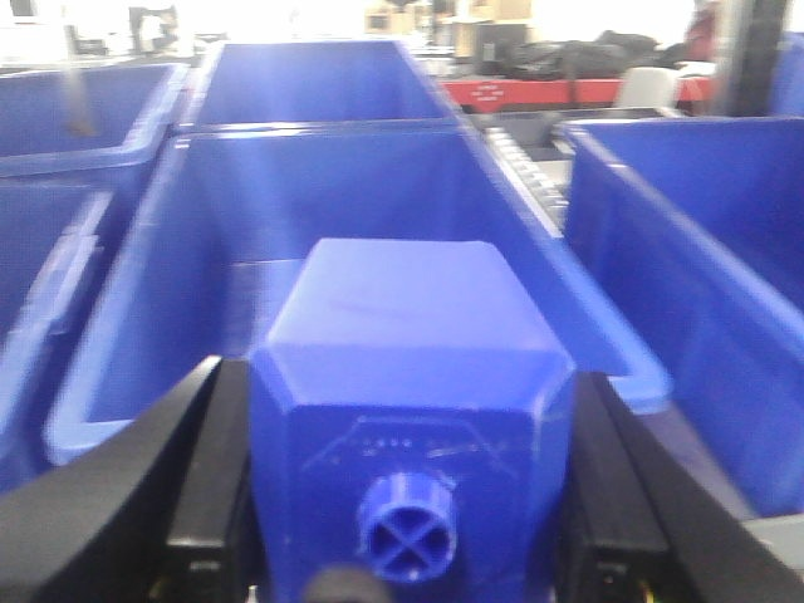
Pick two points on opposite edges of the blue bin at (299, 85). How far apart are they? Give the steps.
Physical size: about 33.4 cm
Edge pixels: (195, 88), (434, 82)
Size in the image = sqrt((434 - 195)^2 + (88 - 82)^2) = 239 px
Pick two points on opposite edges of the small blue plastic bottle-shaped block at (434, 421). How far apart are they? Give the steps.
Physical size: about 4.2 cm
Edge pixels: (251, 421), (569, 421)
Size in the image = 569 - 251 = 318 px
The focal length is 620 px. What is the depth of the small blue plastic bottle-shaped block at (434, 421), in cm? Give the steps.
Depth = focal length * physical size / size in the image = 620 * 4.2 / 318 = 8.2 cm
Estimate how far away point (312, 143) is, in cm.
71.8
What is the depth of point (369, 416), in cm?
7.3
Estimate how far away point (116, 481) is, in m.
0.07
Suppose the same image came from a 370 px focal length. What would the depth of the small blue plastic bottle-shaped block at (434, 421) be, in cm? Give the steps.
Depth = focal length * physical size / size in the image = 370 * 4.2 / 318 = 4.9 cm
